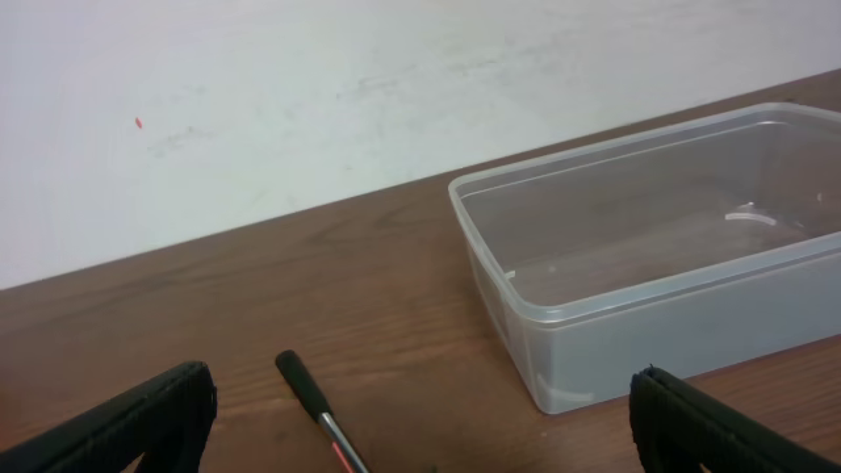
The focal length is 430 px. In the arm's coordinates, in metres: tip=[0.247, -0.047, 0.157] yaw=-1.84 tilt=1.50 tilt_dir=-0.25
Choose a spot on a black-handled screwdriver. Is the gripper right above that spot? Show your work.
Black-handled screwdriver: pixel (291, 365)
Going straight down, the gripper lands: below the image
Offset right in the image ~ -0.137 m
Offset up in the image ~ 0.178 m
Image right, in the arm's axes = (cos(yaw), sin(yaw)) = (cos(-1.84), sin(-1.84)) = (-0.266, -0.964)
Image up, in the arm's axes = (-sin(yaw), cos(yaw)) = (0.964, -0.266)
Move = offset right * image right + offset up * image up = -0.137 * (-0.266, -0.964) + 0.178 * (0.964, -0.266) = (0.208, 0.085) m
Goal = tip + move = (0.247, -0.047) + (0.208, 0.085) = (0.455, 0.038) m
Distance to move = sqrt(0.208**2 + 0.085**2) = 0.225 m
Lined up (within 0.02 m)? 0.225 >= 0.02, so no
